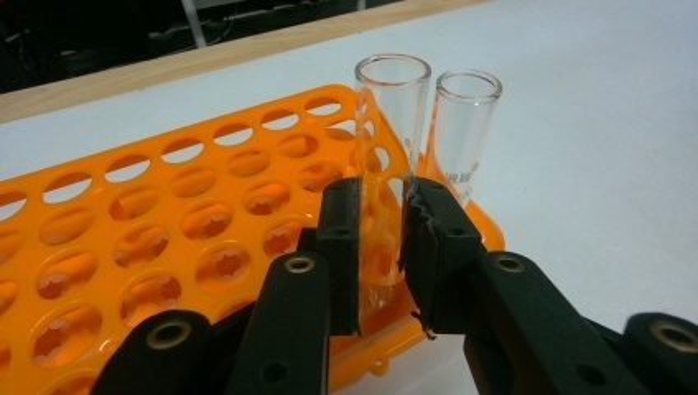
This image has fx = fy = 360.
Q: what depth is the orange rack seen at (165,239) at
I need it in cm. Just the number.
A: 12.4
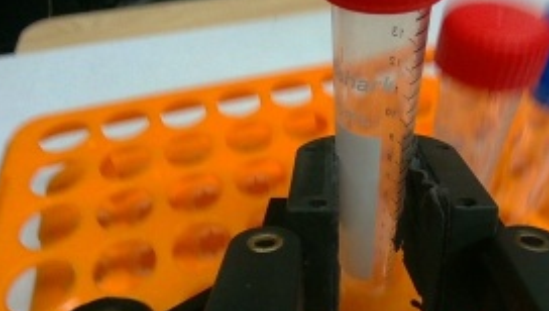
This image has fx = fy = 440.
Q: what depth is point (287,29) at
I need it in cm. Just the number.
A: 32.6
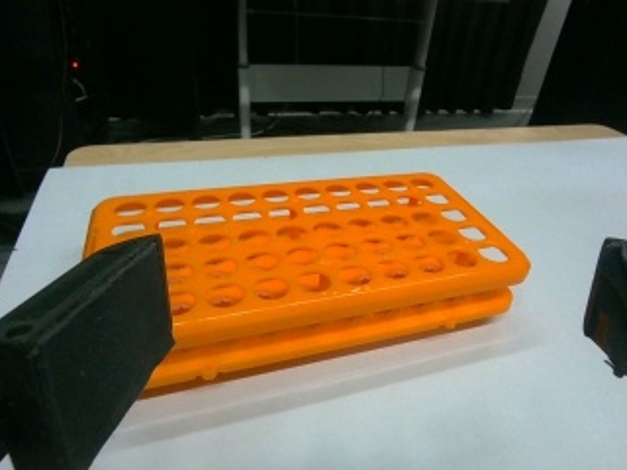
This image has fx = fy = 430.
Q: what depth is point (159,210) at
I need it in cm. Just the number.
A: 27.6
